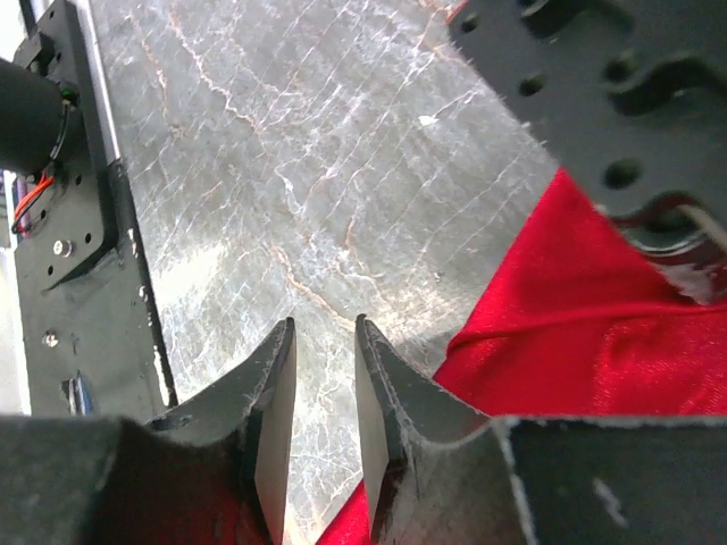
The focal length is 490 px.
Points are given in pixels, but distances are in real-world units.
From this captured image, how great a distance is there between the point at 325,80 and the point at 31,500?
0.670 feet

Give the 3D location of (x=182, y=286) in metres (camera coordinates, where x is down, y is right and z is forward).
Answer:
(0.007, -0.090, 0.237)

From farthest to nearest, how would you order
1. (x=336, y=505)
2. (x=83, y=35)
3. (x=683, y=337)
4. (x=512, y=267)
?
1. (x=83, y=35)
2. (x=336, y=505)
3. (x=512, y=267)
4. (x=683, y=337)

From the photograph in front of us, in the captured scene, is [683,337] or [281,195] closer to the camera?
[683,337]

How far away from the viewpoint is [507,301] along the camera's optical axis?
0.155 metres

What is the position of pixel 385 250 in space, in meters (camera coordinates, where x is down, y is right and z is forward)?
(-0.008, 0.008, 0.185)

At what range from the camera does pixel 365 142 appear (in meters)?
0.195

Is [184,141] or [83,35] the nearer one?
[184,141]

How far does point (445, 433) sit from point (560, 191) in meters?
0.104

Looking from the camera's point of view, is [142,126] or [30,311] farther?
[30,311]

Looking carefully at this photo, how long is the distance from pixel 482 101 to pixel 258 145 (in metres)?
0.103

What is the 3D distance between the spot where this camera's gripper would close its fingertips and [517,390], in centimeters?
6.1

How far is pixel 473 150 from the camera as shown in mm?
173

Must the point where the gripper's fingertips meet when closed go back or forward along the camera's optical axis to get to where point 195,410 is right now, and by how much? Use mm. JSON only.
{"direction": "back", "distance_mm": 70}

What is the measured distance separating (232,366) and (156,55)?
187mm

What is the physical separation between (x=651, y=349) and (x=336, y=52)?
0.530 ft

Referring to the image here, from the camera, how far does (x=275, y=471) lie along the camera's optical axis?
10.1 cm

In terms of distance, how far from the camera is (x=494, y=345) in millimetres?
156

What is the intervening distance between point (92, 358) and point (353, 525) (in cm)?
17.5

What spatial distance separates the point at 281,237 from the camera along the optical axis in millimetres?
210

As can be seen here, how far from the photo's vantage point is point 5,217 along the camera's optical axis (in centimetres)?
33.4

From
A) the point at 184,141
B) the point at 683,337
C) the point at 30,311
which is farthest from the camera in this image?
the point at 30,311

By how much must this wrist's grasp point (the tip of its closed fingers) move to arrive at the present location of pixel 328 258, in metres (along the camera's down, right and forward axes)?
(-0.023, -0.002, 0.047)

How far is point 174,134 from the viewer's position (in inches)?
10.05

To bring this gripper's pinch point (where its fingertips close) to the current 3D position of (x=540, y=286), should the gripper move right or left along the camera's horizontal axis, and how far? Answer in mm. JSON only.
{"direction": "right", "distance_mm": 65}

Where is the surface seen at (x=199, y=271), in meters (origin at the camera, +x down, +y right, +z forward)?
(0.000, -0.079, 0.232)

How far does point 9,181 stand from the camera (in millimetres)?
340
